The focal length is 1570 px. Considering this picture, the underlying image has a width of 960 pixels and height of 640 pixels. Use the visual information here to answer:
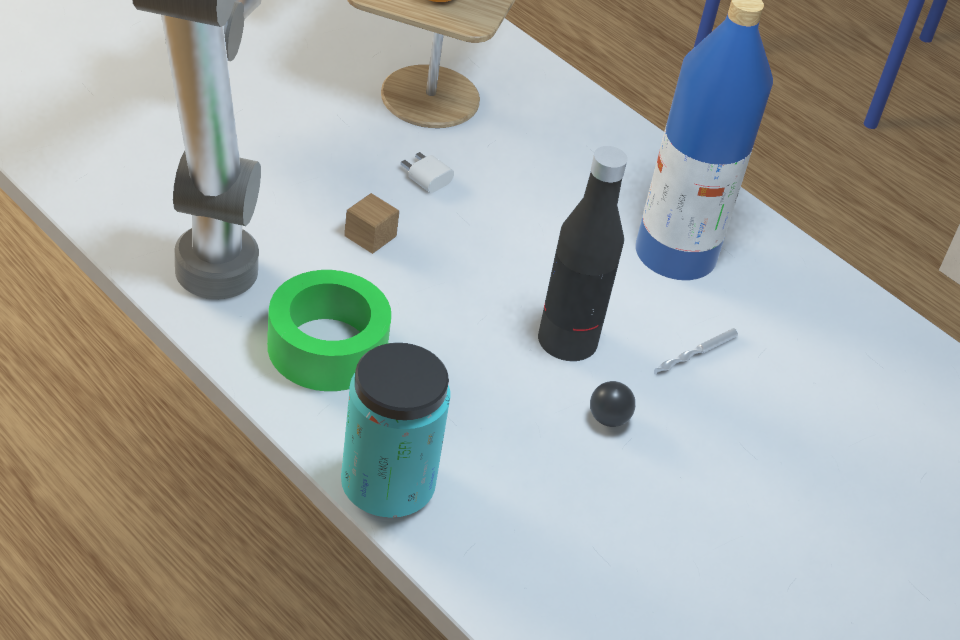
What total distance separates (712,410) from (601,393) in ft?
0.41

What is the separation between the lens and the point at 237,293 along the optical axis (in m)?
1.52

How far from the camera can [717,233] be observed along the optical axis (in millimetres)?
1594

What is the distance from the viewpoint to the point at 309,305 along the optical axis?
150.1cm

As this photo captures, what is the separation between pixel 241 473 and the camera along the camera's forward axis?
7.594 ft

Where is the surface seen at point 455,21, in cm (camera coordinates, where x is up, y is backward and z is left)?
(30.7, -161.2, 2.5)

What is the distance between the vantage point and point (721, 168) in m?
1.52

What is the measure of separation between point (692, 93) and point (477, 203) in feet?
0.96

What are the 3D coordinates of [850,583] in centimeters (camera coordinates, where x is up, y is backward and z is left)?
(-23.1, -137.2, -32.4)

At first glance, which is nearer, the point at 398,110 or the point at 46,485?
the point at 398,110

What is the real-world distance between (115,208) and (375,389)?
0.47 meters

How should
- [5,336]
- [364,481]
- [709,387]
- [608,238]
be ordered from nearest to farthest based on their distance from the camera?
[364,481] < [608,238] < [709,387] < [5,336]

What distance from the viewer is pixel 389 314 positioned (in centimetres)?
146.9

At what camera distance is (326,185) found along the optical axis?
65.52 inches

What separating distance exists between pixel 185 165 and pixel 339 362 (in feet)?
0.76

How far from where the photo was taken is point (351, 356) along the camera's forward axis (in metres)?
1.43
